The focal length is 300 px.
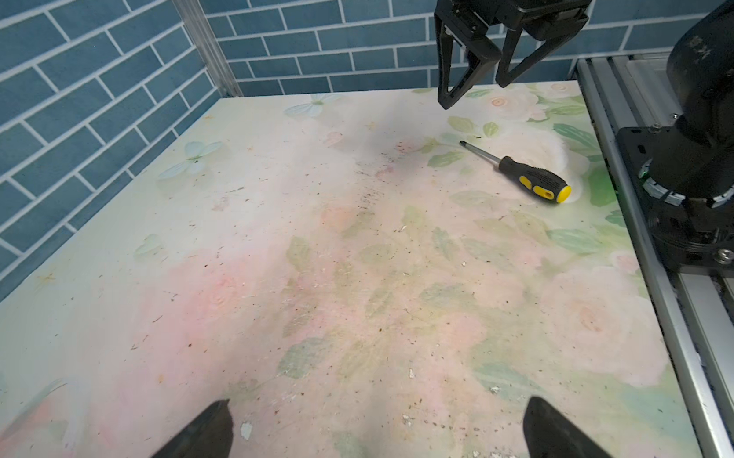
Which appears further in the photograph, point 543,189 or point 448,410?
point 543,189

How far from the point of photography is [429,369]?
23.5 centimetres

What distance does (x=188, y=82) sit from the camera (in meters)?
0.619

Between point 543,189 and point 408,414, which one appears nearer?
point 408,414

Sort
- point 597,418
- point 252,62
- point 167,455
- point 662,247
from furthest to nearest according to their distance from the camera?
point 252,62 > point 662,247 > point 597,418 > point 167,455

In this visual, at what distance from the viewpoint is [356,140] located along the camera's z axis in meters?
0.465

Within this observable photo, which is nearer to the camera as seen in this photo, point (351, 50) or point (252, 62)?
point (351, 50)

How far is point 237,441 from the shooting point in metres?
0.231

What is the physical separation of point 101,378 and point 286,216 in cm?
23.1

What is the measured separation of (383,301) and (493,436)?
12.8 cm

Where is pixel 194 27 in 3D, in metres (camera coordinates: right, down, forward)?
(-0.343, -0.377, 0.607)

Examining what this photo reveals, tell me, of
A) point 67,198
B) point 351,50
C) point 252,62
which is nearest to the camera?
point 67,198

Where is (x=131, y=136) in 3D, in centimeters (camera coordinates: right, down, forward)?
(-41.3, -15.3, 53.6)

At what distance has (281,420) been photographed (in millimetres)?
233

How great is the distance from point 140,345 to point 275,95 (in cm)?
50.1

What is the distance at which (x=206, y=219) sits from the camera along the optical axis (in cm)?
41.0

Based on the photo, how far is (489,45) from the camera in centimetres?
24.3

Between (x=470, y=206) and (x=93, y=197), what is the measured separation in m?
0.585

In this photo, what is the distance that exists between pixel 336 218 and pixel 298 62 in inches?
16.55

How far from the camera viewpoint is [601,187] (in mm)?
321

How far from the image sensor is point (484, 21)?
0.241 m

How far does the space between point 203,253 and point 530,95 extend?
1.708 ft

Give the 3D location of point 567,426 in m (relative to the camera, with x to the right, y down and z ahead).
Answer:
(0.052, 0.048, 0.073)
